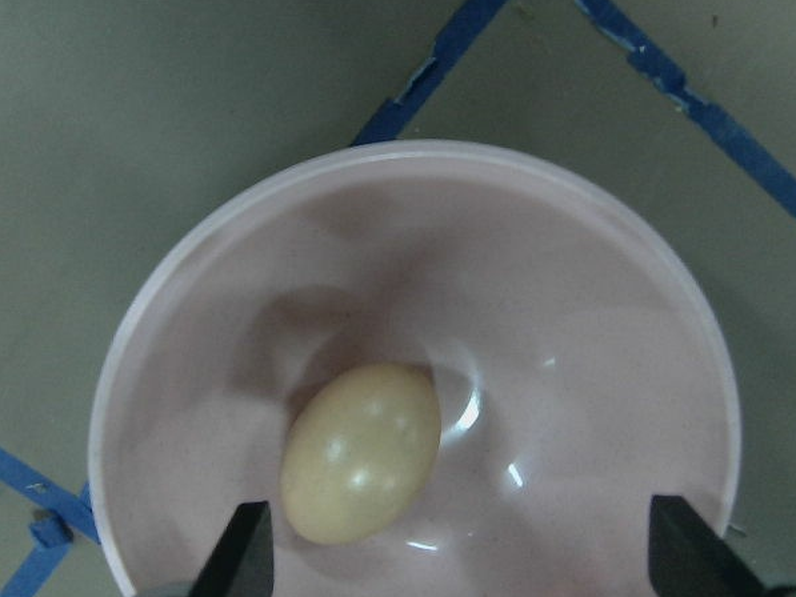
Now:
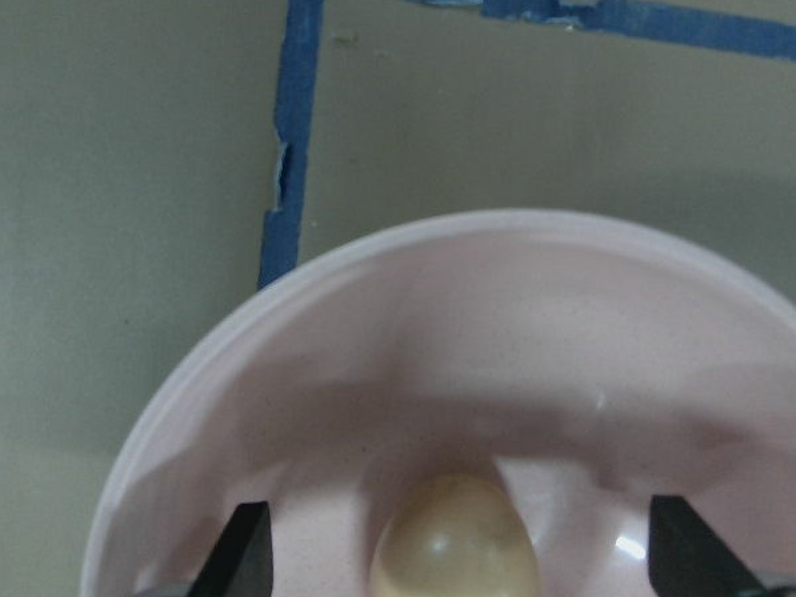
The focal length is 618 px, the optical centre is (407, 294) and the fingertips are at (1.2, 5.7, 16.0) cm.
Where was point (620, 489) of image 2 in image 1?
[529, 432]
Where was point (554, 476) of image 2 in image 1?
[484, 398]
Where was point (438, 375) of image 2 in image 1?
[440, 285]
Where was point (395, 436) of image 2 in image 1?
[376, 317]
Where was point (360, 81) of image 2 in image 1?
[517, 50]
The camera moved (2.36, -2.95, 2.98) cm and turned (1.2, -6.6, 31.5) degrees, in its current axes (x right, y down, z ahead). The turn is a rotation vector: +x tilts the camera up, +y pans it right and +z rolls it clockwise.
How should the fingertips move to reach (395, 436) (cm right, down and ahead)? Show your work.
In image 1: (376, 317)
Lens distortion: small
Corrected for the turn = (376, 317) rotated by (-1.2, 6.6, -31.5) degrees = (464, 323)
Shift in y = 323 - 436 = -113 px
Pixels from centre = 323 - 294 = 29 px
Depth = (focal length × move down - pixels from centre × move ahead) / shift = (618 × (-2.95) - 29 × 2.98) / (-113) = (-1823.1 - 86.42) / (-113) = -1909.52 / (-113) = 16.9 cm
Right of the camera = (x - centre x) × depth / focal length = (395 - 407) × 16.9 / 618 = -0.3 cm
Down from the camera = (y - centre y) × depth / focal length = (436 - 294) × 16.9 / 618 = 3.9 cm
From the fingertips = (right, down, depth) - fingertips = (-0.3, 3.9, 16.9) - (1.2, 5.7, 16.0) = (-1.5, -1.8, 0.9) cm
Would closing now pinch that exact spot? maybe
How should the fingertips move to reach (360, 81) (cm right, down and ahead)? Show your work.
In image 1: (517, 50)
Lens distortion: small
Corrected for the turn = (517, 50) rotated by (-1.2, 6.6, -31.5) degrees = (444, 20)
Shift in x = 444 - 360 = 84 px
Pixels from centre = 444 - 407 = 37 px
Depth = (focal length × move right - pixels from centre × move ahead) / shift = (618 × 2.36 - 37 × 2.98) / 84 = (1458.48 - 110.26) / 84 = 1348.22 / 84 = 16.1 cm
Right of the camera = (x - centre x) × depth / focal length = (360 - 407) × 16.1 / 618 = -1.2 cm
Down from the camera = (y - centre y) × depth / focal length = (81 - 294) × 16.1 / 618 = -5.5 cm
From the fingertips = (right, down, depth) - fingertips = (-1.2, -5.5, 16.1) - (1.2, 5.7, 16.0) = (-2.4, -11.2, 0.1) cm
Would closing now pinch that exact spot? no
